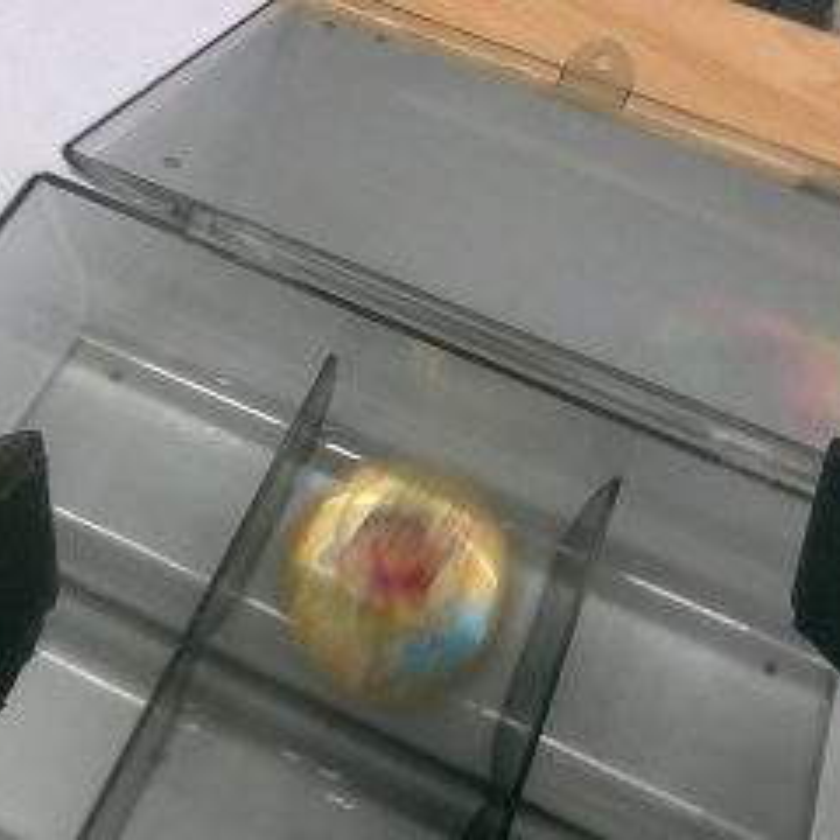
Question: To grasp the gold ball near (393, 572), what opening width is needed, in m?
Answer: I'd estimate 0.043 m.

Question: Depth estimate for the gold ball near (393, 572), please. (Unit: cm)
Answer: Roughly 15.1 cm.

